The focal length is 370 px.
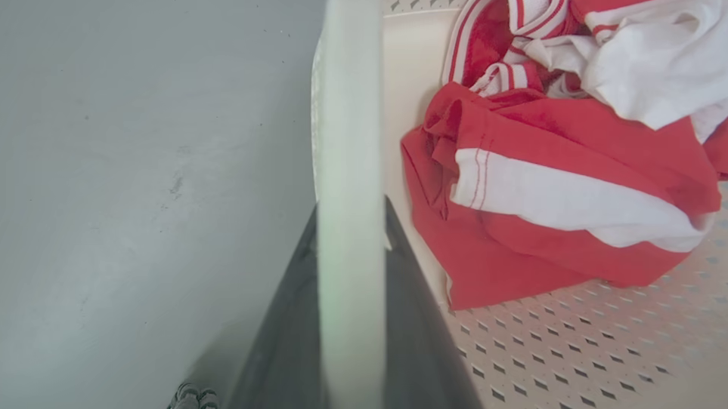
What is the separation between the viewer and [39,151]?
375 mm

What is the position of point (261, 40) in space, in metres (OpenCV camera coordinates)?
(-0.115, -0.185, 0.404)

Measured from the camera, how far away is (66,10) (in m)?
0.360

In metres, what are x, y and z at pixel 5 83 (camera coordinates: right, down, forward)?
(-0.371, -0.125, 0.358)

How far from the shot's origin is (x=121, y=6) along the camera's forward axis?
0.372 meters

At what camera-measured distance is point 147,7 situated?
37.8 centimetres

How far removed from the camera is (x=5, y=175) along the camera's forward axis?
14.60 inches

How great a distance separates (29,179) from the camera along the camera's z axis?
0.376m

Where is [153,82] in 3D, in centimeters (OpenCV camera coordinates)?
(-22.8, -13.2, 38.9)

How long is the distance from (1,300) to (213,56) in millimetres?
334

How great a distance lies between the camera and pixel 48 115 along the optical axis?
37.2 centimetres

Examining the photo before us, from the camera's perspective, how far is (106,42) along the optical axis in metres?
0.374

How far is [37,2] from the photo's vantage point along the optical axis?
0.353m
